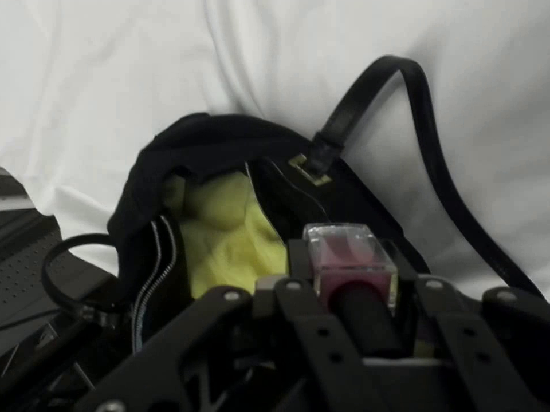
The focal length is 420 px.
closest to cam between the spot at pixel [385, 393] and the spot at pixel [262, 233]?
=> the spot at pixel [385, 393]
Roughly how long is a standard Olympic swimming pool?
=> An Olympic swimming pool is 50 metres long.
The spot at pixel [94, 140] and the spot at pixel [28, 244]: which is further from the camera?
=> the spot at pixel [28, 244]
What depth would a depth sensor at the camera report for the black bag at [234, 134]?
=> 10.8in
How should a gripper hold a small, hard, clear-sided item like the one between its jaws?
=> Grip it firmly enough that it doesn't slip, but gently enough to avoid cracking or scratching it.
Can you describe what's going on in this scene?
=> A black robotic gripper is holding a small clear and pink object with a dark part above an open black bag. The bag has a yellow interior and dark straps, and it rests on white fabric.
distance camera the pink nail polish bottle at [354, 257]
=> 5.6in
